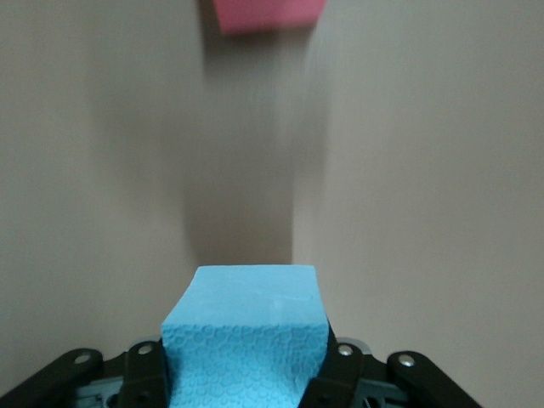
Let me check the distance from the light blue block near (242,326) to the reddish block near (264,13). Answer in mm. 166 mm.
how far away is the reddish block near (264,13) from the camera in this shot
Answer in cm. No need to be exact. 18 cm.
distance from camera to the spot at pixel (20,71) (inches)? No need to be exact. 8 in.
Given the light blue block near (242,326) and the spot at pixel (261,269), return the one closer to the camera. The light blue block near (242,326).
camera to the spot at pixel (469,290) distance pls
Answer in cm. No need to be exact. 24 cm.
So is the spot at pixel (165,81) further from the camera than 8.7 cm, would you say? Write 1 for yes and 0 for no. 1
